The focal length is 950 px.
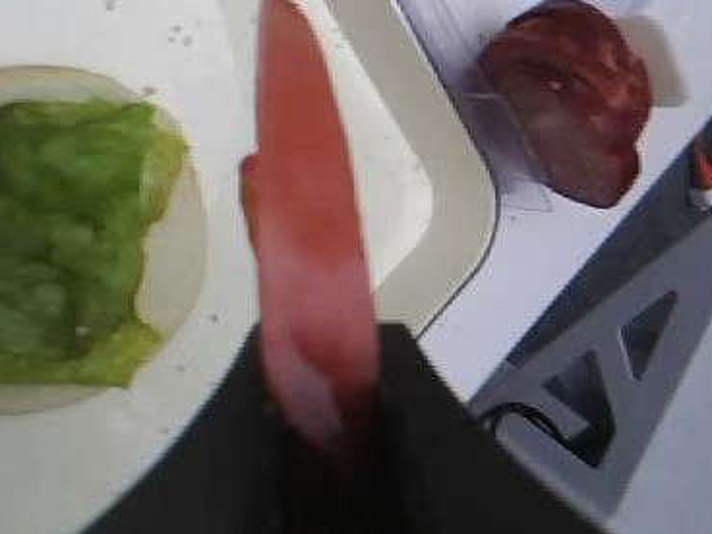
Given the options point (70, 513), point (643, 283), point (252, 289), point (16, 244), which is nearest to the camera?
point (16, 244)

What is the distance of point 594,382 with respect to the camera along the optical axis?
543 mm

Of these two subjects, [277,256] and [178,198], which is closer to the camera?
[277,256]

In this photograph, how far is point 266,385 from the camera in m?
0.099

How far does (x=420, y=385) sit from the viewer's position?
100 millimetres

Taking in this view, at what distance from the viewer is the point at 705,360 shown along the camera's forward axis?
486mm

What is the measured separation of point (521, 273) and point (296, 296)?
0.291 metres

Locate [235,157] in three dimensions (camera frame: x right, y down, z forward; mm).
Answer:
(-38, -34, 295)

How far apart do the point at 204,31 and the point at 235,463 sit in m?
0.217

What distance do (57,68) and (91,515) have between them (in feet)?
0.440

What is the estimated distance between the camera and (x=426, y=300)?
329 millimetres

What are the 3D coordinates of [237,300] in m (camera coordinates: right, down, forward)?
(-0.038, 0.011, 0.306)

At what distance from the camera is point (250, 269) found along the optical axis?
30.6 cm

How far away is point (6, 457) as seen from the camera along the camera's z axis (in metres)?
0.272

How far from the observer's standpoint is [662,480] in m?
0.540

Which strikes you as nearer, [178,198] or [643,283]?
[178,198]

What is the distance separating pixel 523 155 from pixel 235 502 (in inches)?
10.47

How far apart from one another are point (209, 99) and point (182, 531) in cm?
22.6

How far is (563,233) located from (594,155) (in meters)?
0.091

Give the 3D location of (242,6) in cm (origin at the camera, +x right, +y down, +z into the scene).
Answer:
(-3.5, -8.0, 28.6)

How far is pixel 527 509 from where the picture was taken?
0.254 ft

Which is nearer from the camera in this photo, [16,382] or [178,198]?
[16,382]

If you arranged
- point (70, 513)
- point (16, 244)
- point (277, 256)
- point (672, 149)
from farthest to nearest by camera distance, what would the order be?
point (672, 149) > point (70, 513) > point (16, 244) > point (277, 256)
